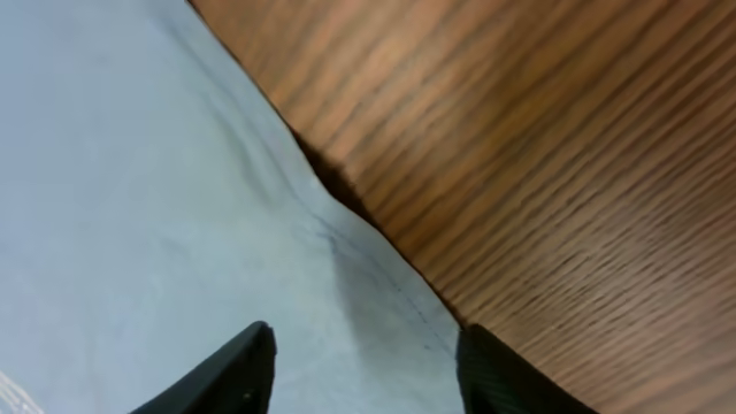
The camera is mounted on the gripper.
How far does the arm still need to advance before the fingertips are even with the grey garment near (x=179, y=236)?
Approximately 5.9 cm.
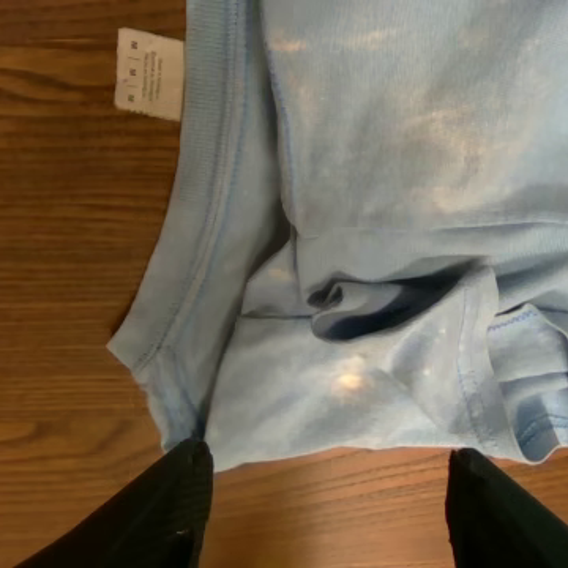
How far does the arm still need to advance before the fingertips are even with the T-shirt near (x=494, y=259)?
Approximately 11.6 cm.
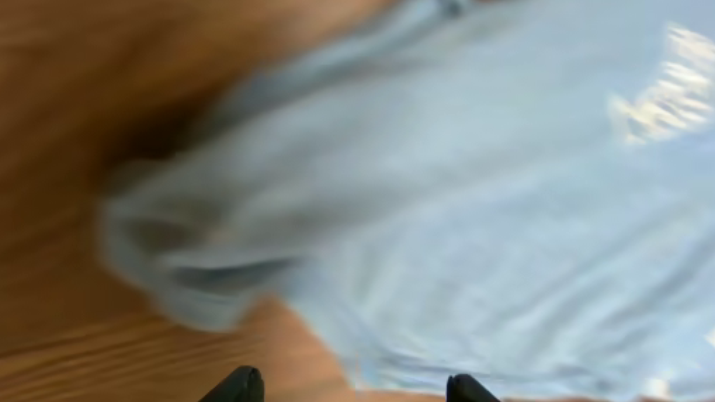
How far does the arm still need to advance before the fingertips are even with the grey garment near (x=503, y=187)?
Approximately 14.4 cm.
